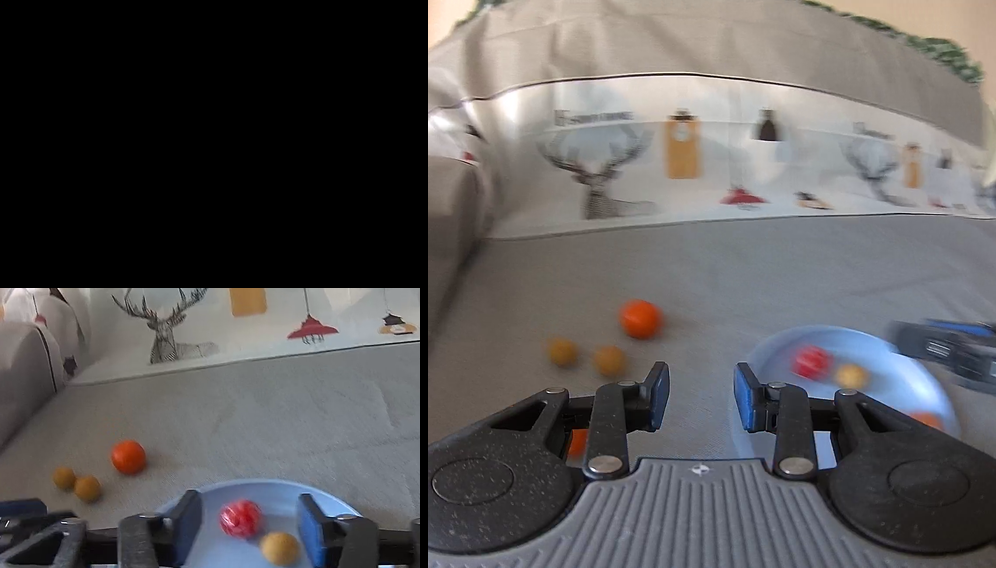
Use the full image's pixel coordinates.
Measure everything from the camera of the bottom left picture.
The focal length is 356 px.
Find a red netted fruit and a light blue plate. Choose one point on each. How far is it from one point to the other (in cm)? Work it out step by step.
Red netted fruit: at (239, 518), depth ≈ 25.6 cm
Light blue plate: at (252, 487), depth ≈ 27.9 cm
Gap across the image ≈ 2.1 cm
Depth gap = 27.9 - 25.6 = 2.3 cm
Distance = √(gap across the image² + depth gap²) = √(2.1² + 2.3²) = 3.1 cm
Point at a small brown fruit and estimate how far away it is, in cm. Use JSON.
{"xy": [279, 548], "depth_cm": 23.1}
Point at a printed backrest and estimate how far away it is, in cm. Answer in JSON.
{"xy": [300, 289], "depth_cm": 55.9}
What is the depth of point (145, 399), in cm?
48.4
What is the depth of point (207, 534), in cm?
27.2
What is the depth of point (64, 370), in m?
0.584
